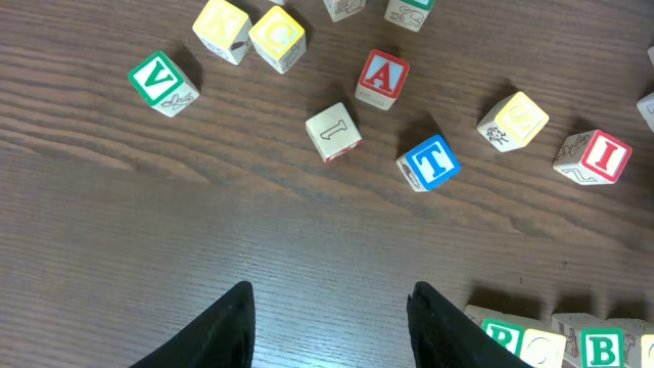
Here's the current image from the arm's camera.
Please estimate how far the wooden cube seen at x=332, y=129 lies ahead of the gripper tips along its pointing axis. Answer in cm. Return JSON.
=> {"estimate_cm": 15.3}
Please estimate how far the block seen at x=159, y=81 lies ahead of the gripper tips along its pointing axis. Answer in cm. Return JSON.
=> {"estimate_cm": 16.7}
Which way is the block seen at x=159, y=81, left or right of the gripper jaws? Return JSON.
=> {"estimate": "left"}
